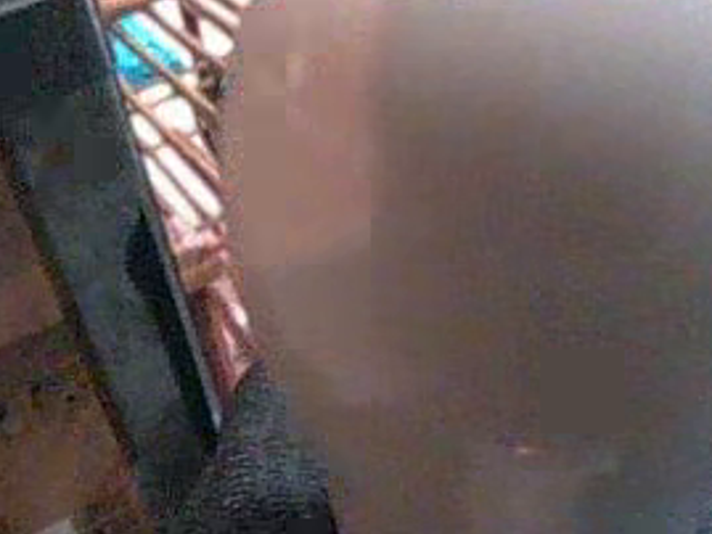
(1) how far past the point at x=131, y=186 is the point at x=186, y=48, depth-wise
Solution: ~389 millimetres.
(2) Q: distance between the point at x=493, y=154 and the point at x=91, y=72?
Solution: ~586 millimetres.
(3) Depth of the point at x=91, y=72 minus depth of the point at x=493, y=154?
Solution: ~556 millimetres.
